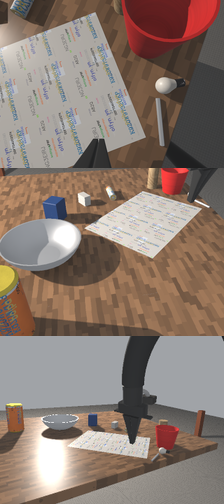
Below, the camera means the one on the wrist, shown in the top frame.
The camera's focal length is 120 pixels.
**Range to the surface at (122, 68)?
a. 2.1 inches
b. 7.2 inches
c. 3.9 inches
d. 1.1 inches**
b.

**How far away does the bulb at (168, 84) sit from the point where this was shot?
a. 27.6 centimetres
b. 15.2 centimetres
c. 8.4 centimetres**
b.

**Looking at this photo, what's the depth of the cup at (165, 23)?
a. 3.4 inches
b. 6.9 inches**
b.

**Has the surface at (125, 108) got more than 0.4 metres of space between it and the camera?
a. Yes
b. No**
b.

